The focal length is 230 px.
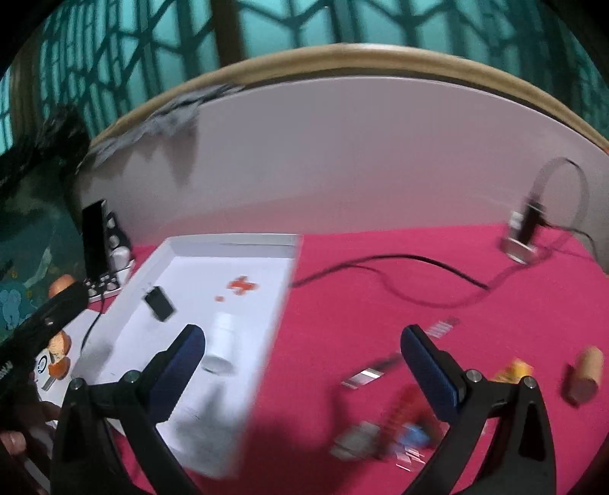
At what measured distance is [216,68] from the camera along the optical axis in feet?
1.08

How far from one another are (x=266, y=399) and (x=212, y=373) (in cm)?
6.6

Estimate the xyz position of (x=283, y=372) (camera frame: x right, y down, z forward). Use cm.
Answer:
(-1.9, 11.8, 21.9)

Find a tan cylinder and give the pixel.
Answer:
(584, 375)

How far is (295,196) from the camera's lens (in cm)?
36.0

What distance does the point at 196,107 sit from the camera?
272 mm

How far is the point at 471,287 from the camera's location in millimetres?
254

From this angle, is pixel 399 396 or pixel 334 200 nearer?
pixel 399 396

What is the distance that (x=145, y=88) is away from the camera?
399mm

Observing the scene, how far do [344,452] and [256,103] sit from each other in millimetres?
410

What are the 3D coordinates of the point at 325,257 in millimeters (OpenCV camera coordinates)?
(34, 1, 348)

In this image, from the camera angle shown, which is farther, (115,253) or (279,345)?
(115,253)

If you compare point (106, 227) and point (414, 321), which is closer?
point (414, 321)

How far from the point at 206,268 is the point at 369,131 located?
1.066ft

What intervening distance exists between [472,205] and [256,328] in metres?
0.41

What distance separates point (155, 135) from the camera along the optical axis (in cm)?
29.8

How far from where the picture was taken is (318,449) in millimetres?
153

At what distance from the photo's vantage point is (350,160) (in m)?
0.32
